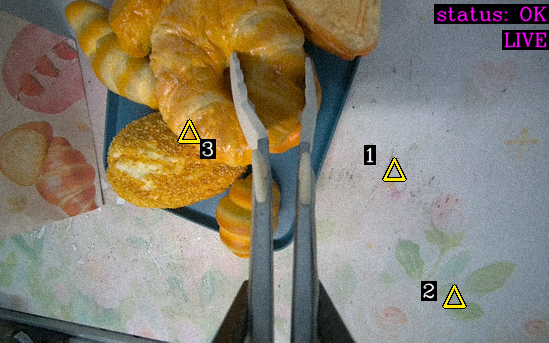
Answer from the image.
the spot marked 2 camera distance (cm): 23.0
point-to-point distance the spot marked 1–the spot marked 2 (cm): 16.6
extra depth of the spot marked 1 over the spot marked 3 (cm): 5.2
